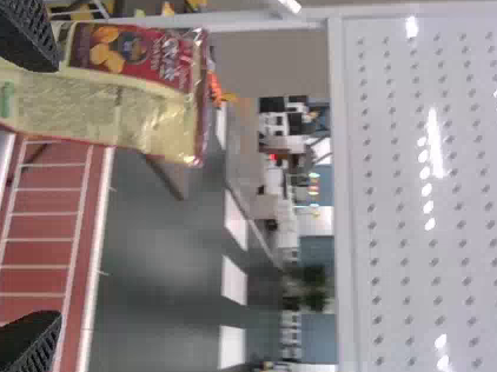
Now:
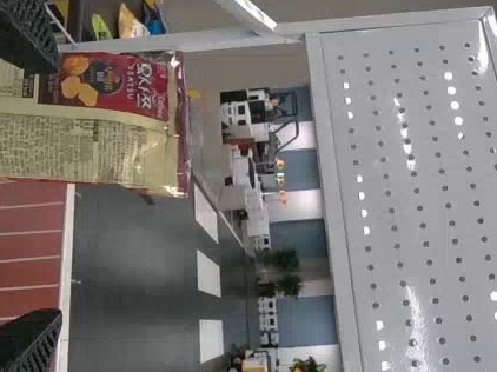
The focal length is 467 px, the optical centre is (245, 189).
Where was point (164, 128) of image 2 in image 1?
[184, 101]
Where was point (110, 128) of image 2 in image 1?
[132, 95]
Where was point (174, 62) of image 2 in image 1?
[199, 40]
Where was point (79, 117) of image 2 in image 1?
[105, 81]
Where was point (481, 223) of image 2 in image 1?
[488, 208]
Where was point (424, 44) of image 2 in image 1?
[445, 33]
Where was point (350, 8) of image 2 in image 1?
hidden
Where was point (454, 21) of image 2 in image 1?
[477, 12]
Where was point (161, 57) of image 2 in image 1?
[188, 34]
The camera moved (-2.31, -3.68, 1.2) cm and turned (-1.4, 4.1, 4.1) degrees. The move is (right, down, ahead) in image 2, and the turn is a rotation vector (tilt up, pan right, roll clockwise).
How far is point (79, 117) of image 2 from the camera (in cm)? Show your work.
In image 1: (105, 81)
Lens distortion: small
With the camera's turn undone = (105, 81) rotated by (1.4, -4.1, -4.1) degrees = (59, 78)
Parallax in y = 78 - 117 = -39 px
Pixels from centre = 78 - 189 = -111 px
Depth = (focal length · move down - pixels from centre · move ahead) / parallax = (467 · (-3.68) - (-111) · 1.2) / (-39) = (-1718.56 - (-133.2)) / (-39) = -1585.36 / (-39) = 40.7 cm
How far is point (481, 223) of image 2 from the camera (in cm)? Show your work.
In image 1: (488, 208)
Lens distortion: small
With the camera's turn undone = (488, 208) rotated by (1.4, -4.1, -4.1) degrees = (447, 180)
Parallax in y = 180 - 223 = -43 px
Pixels from centre = 180 - 189 = -9 px
Depth = (focal length · move down - pixels from centre · move ahead) / parallax = (467 · (-3.68) - (-9) · 1.2) / (-43) = (-1718.56 - (-10.8)) / (-43) = -1707.76 / (-43) = 39.7 cm
